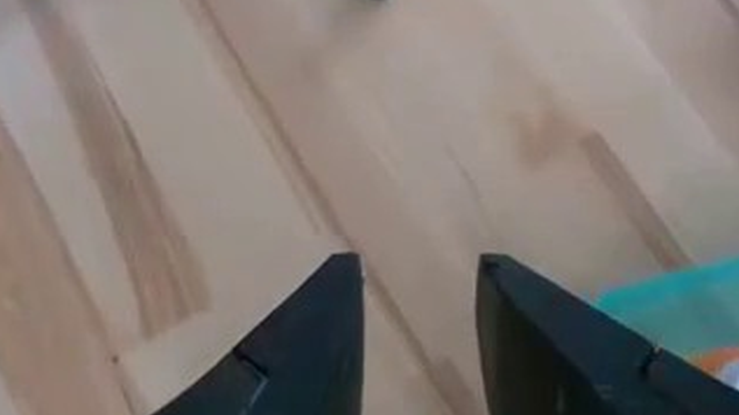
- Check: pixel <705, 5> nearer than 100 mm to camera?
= No.
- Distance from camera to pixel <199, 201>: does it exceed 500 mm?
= No.
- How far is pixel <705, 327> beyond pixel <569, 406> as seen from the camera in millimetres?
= 234
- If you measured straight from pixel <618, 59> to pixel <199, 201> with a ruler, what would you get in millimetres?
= 196
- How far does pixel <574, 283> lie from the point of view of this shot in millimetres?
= 315
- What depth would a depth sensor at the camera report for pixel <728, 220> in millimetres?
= 324
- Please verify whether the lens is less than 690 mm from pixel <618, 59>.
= Yes.
